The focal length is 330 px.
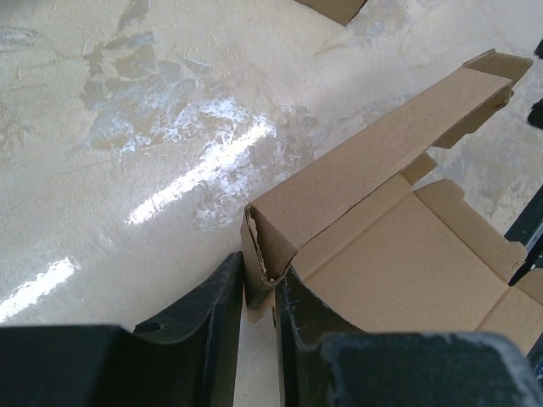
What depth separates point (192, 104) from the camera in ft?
0.755

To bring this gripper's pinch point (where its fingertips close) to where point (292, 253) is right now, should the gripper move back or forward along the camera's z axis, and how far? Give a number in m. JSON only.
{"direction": "back", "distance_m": 0.050}

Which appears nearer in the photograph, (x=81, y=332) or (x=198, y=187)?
(x=81, y=332)

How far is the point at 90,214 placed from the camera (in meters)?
0.200

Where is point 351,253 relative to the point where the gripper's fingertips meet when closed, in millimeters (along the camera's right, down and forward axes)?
(52, 3, 46)

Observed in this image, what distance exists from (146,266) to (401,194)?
16.8 cm

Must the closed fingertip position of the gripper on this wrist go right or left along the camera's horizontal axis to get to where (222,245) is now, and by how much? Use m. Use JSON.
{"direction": "left", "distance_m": 0.028}

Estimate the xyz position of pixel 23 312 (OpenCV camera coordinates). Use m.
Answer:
(-0.141, 0.059, 0.182)

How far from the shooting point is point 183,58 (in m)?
0.233

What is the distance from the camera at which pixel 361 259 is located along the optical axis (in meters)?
0.193

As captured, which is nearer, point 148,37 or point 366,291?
point 366,291

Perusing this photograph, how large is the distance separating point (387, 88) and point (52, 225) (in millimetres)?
274

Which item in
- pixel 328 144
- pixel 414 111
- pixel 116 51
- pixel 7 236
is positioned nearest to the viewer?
pixel 414 111

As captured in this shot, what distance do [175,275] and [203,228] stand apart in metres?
0.035

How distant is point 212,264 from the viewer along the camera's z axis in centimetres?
22.0

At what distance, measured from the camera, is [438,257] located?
0.199 m

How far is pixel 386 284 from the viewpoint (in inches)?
7.45

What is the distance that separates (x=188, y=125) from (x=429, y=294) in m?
0.187

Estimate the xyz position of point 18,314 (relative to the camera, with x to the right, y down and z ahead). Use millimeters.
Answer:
(-143, 60, 181)

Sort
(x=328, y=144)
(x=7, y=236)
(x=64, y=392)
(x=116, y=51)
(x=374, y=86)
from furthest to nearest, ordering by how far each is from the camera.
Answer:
(x=374, y=86) → (x=328, y=144) → (x=116, y=51) → (x=7, y=236) → (x=64, y=392)

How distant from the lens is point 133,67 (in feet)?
0.724

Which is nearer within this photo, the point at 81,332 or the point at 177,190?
the point at 81,332

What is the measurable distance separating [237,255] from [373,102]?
20.7cm

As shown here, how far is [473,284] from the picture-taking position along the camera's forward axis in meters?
0.195

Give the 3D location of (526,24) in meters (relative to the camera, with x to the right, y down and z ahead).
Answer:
(0.280, -0.205, 0.368)

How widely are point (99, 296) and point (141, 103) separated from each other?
0.411 ft

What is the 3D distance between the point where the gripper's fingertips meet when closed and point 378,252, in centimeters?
8.4
